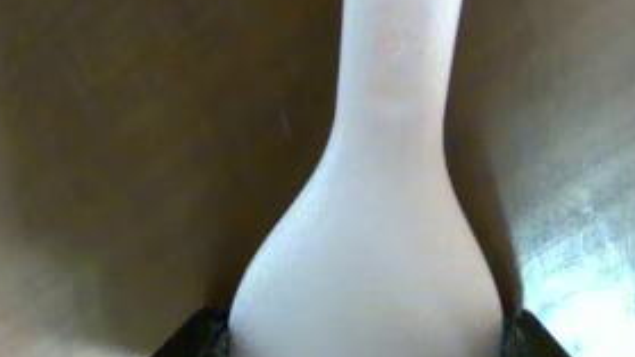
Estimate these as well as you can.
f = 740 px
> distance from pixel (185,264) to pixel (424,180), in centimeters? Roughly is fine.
Straight line: 3 centimeters.
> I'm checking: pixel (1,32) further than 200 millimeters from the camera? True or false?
false
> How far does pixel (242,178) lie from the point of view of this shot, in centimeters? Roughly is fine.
Its depth is about 9 centimeters.
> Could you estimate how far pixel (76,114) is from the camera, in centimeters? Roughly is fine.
Depth: 9 centimeters.
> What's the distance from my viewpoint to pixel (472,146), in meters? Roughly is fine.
Estimated at 0.09 meters.
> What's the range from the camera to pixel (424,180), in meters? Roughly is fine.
Depth: 0.08 meters.
